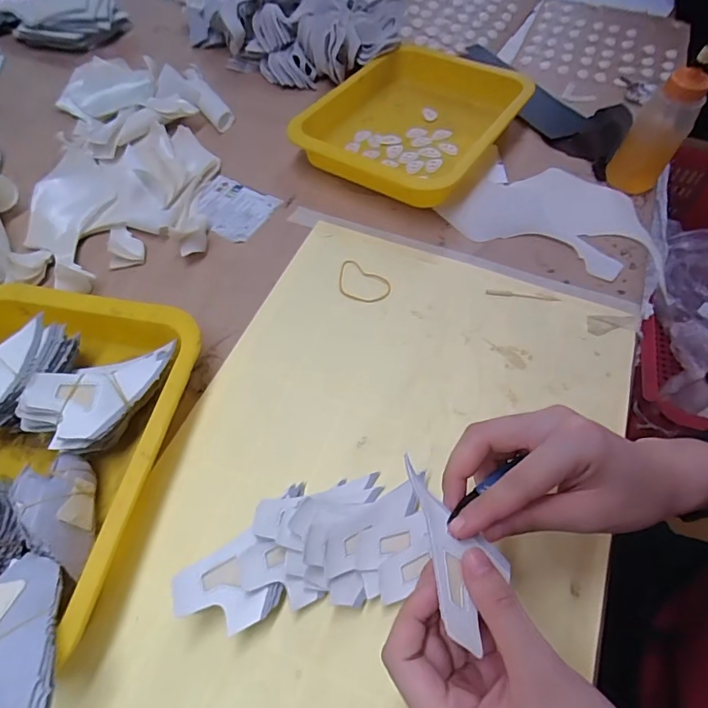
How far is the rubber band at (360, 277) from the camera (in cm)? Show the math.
Edge pixels: (340, 267), (389, 295)
Physical size ~ 5.3 cm
Apparent size = sqrt((389 - 340)**2 + (295 - 267)**2) = 56 px
Focal length ~ 470 px
Depth = focal length * physical size / apparent size = 470 * 5.3 / 56 = 44.5 cm
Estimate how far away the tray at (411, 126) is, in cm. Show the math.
Edge pixels: (287, 133), (534, 87)
Physical size ~ 29.0 cm
Apparent size = sqrt((534 - 287)**2 + (133 - 87)**2) = 251 px
Depth = focal length * physical size / apparent size = 470 * 29.0 / 251 = 54.3 cm
